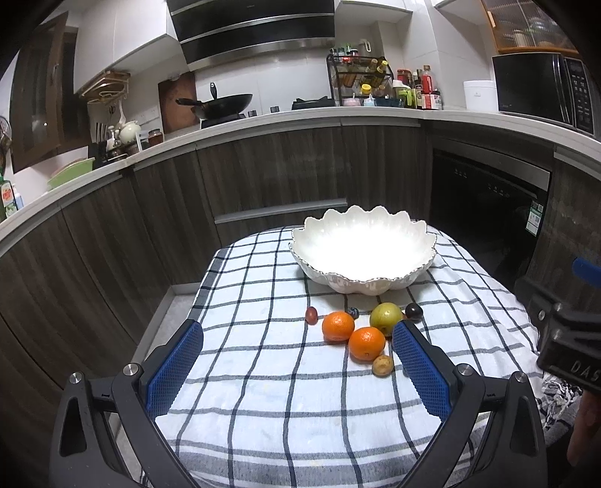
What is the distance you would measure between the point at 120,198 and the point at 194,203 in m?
0.350

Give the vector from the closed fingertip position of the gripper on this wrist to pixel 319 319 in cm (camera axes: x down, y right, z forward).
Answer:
(6.3, 3.4, 21.4)

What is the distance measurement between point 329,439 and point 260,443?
7.3 cm

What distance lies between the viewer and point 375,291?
0.327m

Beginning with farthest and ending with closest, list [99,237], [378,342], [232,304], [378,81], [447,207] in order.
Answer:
1. [378,81]
2. [447,207]
3. [99,237]
4. [232,304]
5. [378,342]

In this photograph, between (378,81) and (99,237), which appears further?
(378,81)

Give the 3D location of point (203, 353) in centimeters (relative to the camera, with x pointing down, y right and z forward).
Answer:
(14.5, -14.0, 30.2)

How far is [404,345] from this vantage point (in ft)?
0.301

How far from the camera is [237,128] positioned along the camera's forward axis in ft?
2.441

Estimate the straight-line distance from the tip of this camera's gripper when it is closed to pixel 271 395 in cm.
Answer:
17.4

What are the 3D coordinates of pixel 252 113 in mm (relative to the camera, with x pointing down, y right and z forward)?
(-605, -191, 831)

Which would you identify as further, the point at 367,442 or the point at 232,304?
the point at 232,304

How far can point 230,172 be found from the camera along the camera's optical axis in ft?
2.801

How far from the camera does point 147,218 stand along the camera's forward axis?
925 mm

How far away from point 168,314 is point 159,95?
1344mm

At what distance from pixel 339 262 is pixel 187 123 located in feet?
4.339

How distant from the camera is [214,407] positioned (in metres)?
0.225

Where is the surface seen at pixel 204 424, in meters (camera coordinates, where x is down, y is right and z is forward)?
(0.200, -0.110, 0.203)

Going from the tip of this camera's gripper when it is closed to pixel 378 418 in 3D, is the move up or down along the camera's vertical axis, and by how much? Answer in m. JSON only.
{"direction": "down", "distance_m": 0.140}

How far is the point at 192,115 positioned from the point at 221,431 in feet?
4.976

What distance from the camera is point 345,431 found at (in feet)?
0.616

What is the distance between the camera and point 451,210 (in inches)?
29.63

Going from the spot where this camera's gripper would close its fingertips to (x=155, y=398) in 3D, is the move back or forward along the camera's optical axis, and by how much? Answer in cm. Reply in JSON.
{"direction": "back", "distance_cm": 7.4}

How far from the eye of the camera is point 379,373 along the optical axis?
236 mm

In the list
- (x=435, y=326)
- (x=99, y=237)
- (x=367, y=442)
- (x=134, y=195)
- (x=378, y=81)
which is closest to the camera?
(x=367, y=442)

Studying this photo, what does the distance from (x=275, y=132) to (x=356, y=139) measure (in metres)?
0.313
